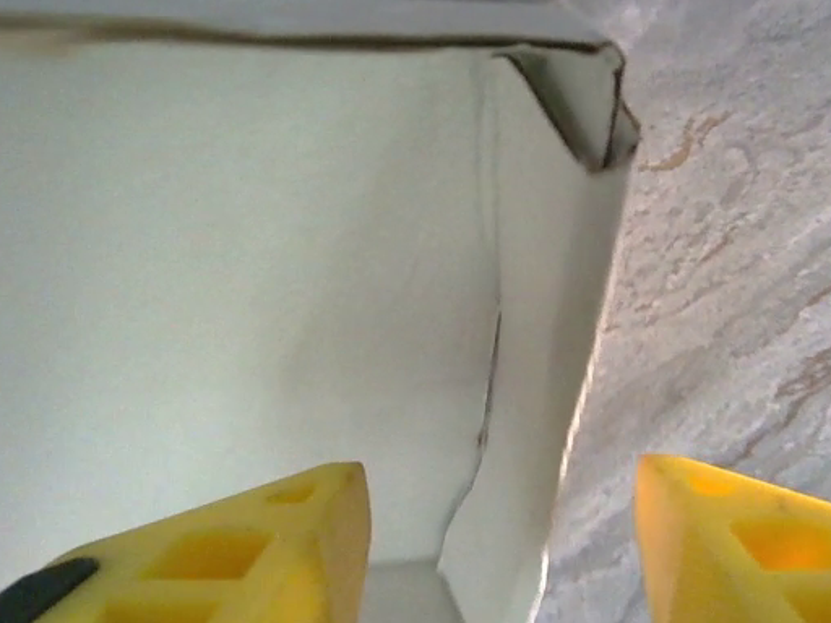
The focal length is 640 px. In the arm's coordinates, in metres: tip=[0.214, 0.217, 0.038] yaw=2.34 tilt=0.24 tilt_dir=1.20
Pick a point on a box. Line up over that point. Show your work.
Box: at (297, 232)
Where the gripper would land: (490, 384)
Error right in the picture ≈ -0.025 m
Error up in the picture ≈ 0.036 m
Picture right, in the arm's axes = (cos(yaw), sin(yaw)) = (cos(2.34), sin(2.34)) = (-0.696, 0.718)
Picture up, in the arm's axes = (-sin(yaw), cos(yaw)) = (-0.718, -0.696)
Move = error right * picture right + error up * picture up = -0.025 * (-0.696, 0.718) + 0.036 * (-0.718, -0.696) = (-0.008, -0.043) m
Goal = tip + move = (0.214, 0.217) + (-0.008, -0.043) = (0.206, 0.174) m
Distance to move = sqrt((-0.008)^2 + (-0.043)^2) = 0.044 m
Lined up before the move (within 0.02 m)? 0.044 >= 0.02, so no
